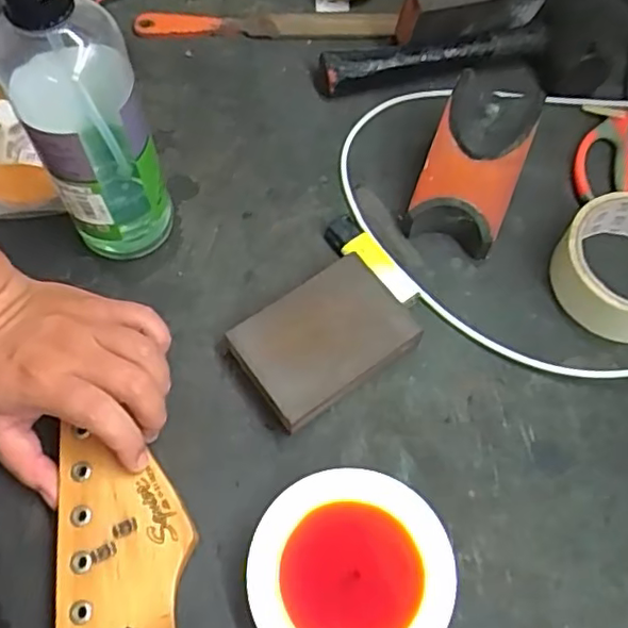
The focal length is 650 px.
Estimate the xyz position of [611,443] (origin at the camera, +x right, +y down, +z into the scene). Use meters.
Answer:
(0.178, 0.077, 0.392)

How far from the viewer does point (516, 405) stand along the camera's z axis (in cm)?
40.2

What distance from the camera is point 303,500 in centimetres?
35.4

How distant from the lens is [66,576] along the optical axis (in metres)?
0.340

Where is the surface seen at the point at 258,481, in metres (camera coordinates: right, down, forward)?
(-0.033, 0.098, 0.383)

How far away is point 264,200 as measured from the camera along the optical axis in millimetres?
464

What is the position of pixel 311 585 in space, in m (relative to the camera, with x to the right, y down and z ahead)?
(-0.001, 0.146, 0.351)

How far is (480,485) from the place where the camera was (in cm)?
38.0

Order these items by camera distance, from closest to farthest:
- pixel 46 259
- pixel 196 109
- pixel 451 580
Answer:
pixel 451 580, pixel 46 259, pixel 196 109

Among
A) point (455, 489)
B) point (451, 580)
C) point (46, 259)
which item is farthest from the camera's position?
point (46, 259)

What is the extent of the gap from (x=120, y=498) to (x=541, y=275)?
0.302m

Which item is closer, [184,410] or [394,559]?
[394,559]

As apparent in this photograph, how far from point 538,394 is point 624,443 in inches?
2.23

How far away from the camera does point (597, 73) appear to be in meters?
0.485

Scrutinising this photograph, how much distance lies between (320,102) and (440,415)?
25.7 cm

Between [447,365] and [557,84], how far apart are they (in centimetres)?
24.0

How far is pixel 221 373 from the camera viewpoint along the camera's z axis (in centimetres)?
41.1

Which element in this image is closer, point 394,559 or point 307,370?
point 394,559

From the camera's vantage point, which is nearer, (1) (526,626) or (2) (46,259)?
(1) (526,626)

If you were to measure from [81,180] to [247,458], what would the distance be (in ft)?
0.609

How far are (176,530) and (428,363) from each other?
0.593 feet

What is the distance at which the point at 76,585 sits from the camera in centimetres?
33.7

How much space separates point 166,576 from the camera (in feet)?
1.111
